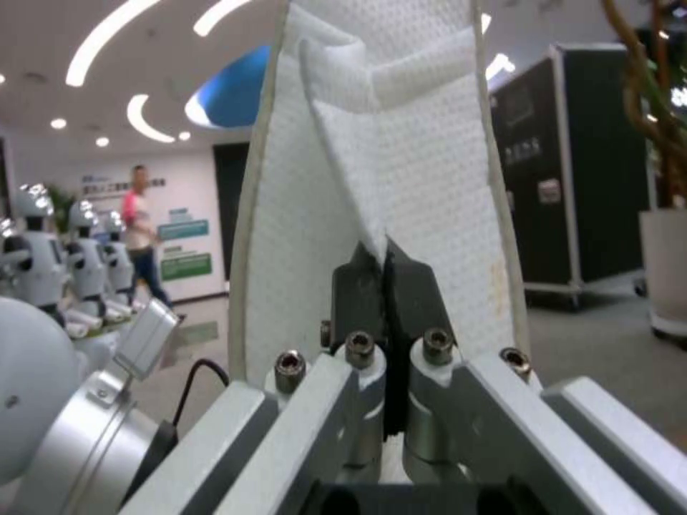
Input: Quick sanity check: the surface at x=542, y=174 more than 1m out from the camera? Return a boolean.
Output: true
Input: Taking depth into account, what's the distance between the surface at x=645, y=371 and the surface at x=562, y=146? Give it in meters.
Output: 1.32
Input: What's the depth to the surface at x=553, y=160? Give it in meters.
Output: 2.26
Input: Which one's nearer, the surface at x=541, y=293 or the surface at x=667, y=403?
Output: surface at x=667, y=403
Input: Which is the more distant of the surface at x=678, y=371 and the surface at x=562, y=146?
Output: surface at x=562, y=146
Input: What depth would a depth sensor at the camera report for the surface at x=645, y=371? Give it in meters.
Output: 1.25
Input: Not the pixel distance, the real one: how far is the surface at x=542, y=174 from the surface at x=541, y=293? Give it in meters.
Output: 0.67
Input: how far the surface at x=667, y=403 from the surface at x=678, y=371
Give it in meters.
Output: 0.24
